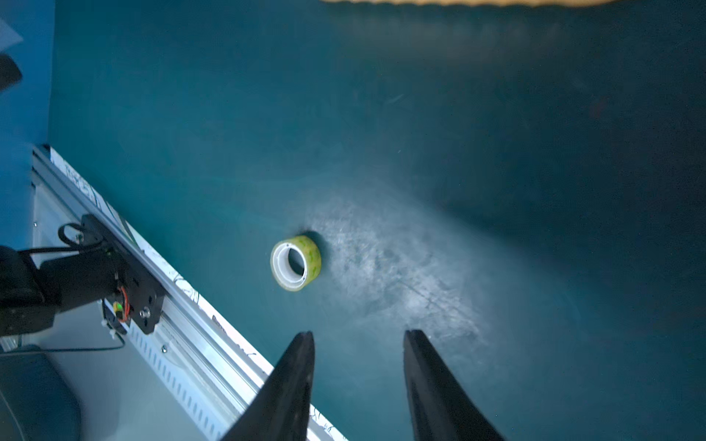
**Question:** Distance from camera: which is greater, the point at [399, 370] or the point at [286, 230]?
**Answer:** The point at [286, 230]

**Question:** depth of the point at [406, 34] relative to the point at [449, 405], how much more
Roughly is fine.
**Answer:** 105 mm

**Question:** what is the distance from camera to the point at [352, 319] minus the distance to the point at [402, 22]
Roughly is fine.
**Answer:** 36 mm

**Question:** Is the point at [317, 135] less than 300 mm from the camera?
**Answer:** Yes

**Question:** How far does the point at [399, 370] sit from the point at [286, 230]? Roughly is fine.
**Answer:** 141 mm

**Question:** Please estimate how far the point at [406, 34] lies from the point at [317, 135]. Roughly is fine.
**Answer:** 90 mm

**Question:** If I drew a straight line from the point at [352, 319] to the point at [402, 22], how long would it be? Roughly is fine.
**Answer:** 207 mm

